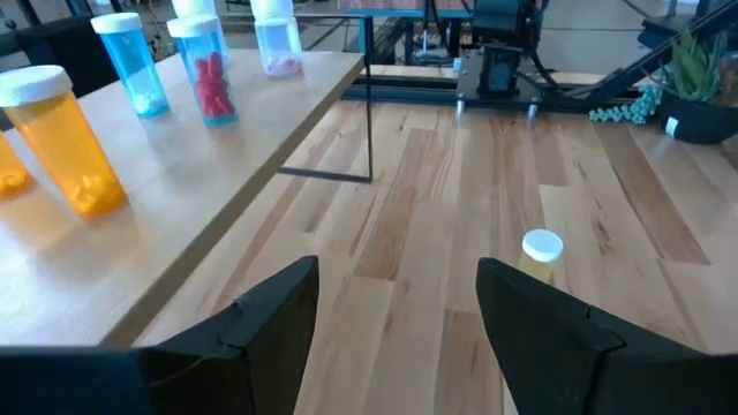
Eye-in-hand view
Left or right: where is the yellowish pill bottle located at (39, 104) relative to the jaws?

left

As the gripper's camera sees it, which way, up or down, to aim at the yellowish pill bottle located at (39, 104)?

up

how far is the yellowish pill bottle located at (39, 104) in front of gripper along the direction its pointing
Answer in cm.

about 5.3 cm

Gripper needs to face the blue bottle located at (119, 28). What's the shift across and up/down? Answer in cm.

16.9 cm left; 8.4 cm up

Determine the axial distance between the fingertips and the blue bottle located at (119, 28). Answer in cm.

about 15.9 cm

